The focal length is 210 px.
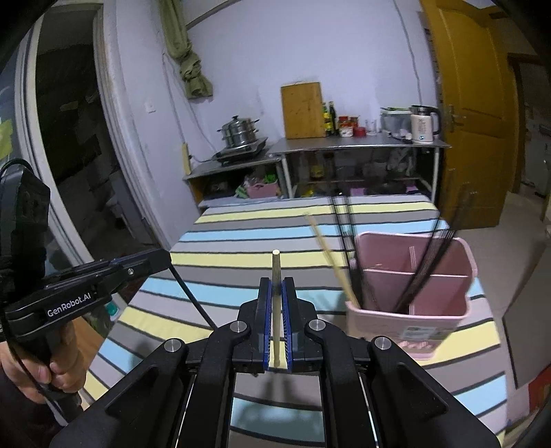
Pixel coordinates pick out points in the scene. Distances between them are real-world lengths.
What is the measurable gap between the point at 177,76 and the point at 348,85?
136.2 cm

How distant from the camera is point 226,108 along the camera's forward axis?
1.569 m

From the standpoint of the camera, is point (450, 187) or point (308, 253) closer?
point (308, 253)

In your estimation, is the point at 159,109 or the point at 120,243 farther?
the point at 120,243

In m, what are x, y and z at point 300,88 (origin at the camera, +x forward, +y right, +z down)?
(1.333, 0.201, -1.080)

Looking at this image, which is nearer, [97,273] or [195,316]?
[97,273]

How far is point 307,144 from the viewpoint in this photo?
1.320 metres

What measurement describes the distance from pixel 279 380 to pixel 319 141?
1401 millimetres

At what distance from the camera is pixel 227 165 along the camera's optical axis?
137.3 cm

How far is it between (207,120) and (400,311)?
195.7cm

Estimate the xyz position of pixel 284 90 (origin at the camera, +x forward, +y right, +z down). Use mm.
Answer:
(1386, 84, -1090)

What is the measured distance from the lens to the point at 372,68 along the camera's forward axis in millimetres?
1116

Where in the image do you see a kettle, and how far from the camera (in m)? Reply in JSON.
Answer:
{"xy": [424, 124], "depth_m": 0.902}

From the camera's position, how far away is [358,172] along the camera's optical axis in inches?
59.69

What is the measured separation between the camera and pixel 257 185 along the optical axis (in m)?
1.390

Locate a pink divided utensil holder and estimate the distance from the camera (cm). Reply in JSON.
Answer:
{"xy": [442, 296], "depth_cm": 18.8}

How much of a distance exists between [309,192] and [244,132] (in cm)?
69.7

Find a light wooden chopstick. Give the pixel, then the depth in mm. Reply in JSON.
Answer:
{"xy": [276, 272], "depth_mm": 112}

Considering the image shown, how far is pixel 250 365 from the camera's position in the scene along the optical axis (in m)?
0.064

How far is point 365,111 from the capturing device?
1.331 m
